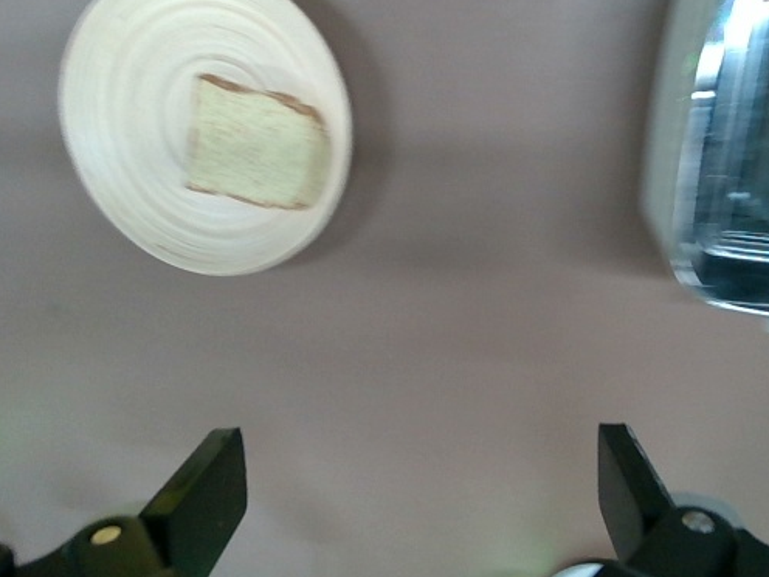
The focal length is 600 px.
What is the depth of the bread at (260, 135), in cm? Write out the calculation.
Real span ≈ 10.8 cm
Edges: (244, 200), (271, 93)
Span in pixels = √((271 − 244)² + (200 − 93)²) = 110 px
Depth = focal length × real span ÷ span in pixels = 600 × 10.8 ÷ 110 = 58.9 cm
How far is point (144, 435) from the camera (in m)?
0.74
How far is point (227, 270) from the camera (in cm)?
61.8
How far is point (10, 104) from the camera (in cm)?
65.7
